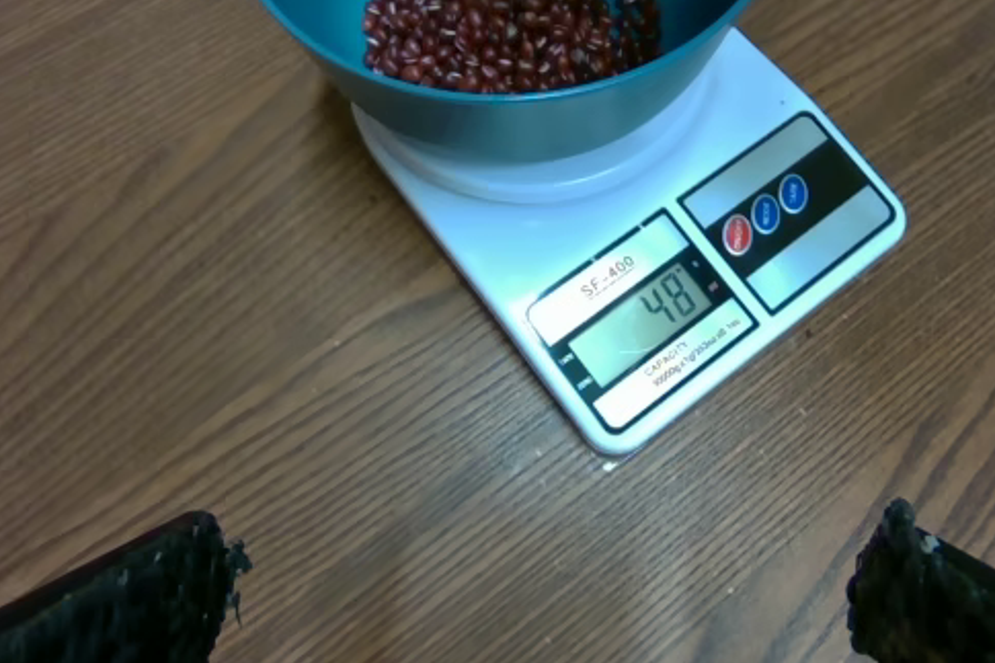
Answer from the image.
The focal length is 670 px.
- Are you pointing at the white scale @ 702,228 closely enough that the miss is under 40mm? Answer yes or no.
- No
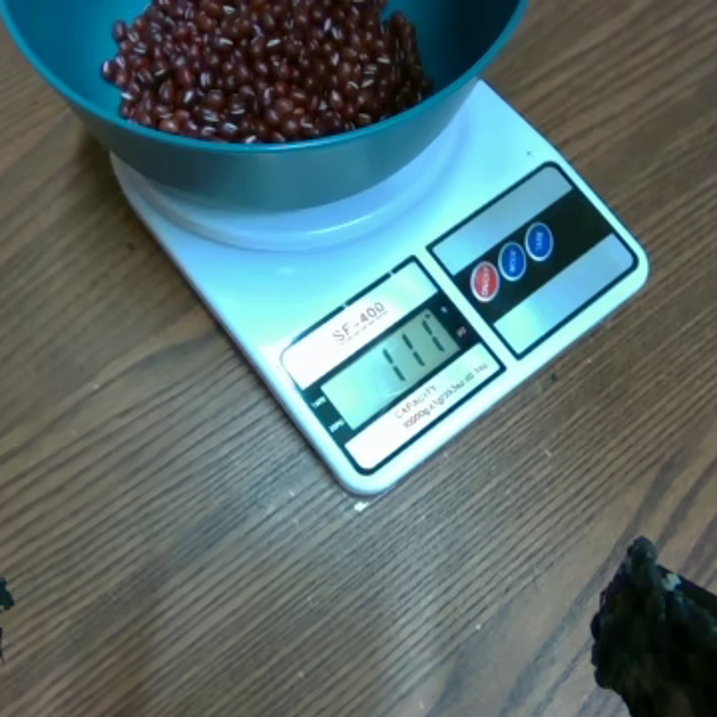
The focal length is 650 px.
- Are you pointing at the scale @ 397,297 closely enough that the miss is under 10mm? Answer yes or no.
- No
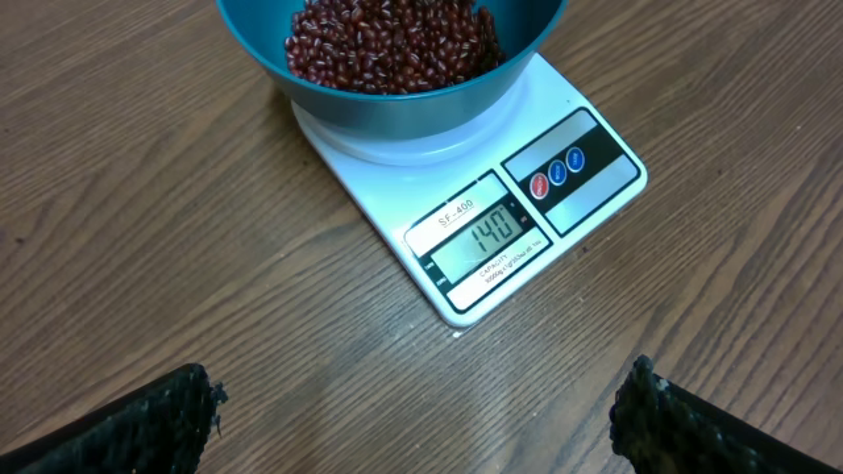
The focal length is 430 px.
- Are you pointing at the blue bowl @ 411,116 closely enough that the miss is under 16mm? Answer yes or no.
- No
